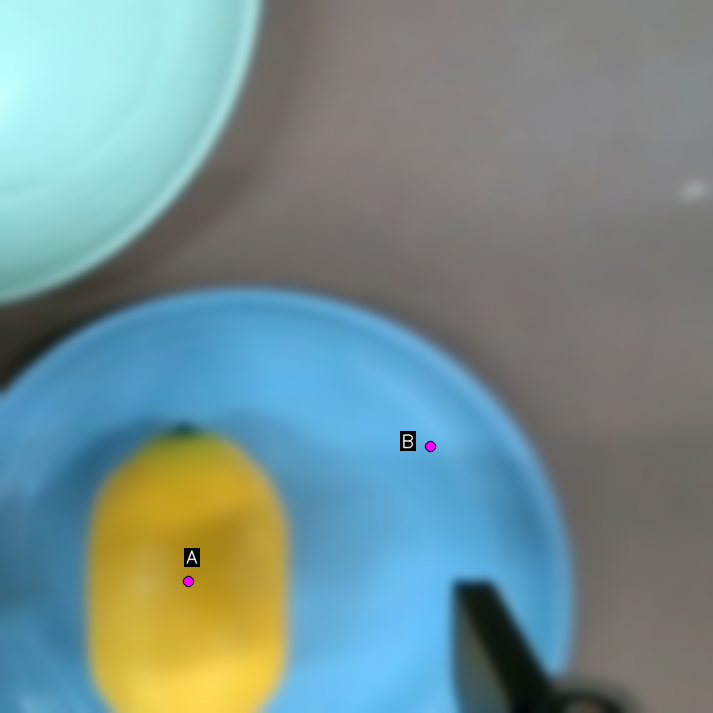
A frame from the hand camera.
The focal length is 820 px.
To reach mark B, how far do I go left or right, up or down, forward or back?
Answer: 2.5 inches right; 0.2 inches up; 3.6 inches forward
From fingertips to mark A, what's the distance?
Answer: 2.3 inches
